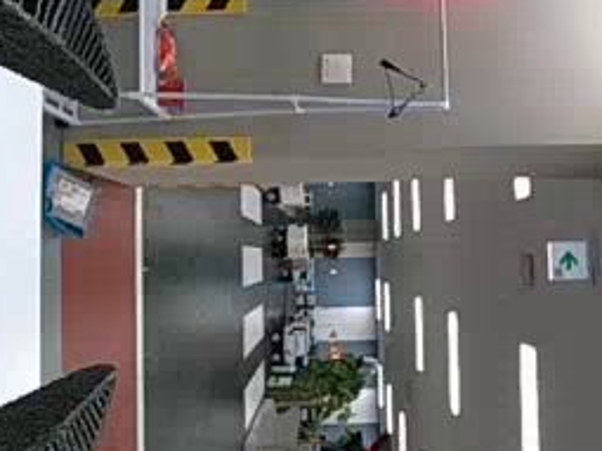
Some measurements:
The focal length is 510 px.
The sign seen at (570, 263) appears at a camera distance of 2.9 meters.
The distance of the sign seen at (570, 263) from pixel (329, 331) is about 8.4 meters.
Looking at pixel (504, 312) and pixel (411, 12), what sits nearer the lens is pixel (411, 12).
